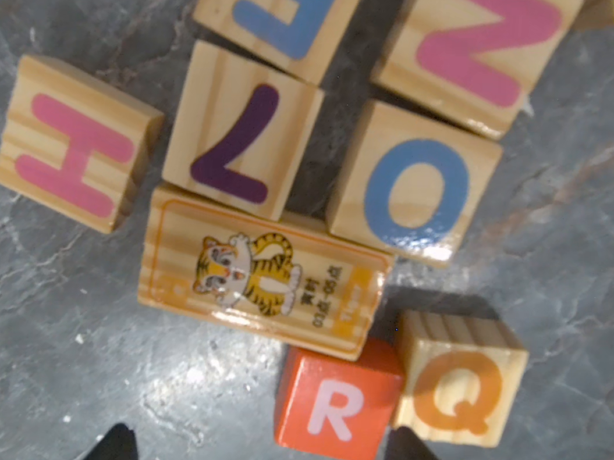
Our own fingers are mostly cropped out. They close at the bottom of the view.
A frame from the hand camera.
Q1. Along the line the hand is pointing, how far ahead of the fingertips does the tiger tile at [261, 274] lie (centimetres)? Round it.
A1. Around 2 centimetres forward.

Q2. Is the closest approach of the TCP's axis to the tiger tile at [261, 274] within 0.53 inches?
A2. no

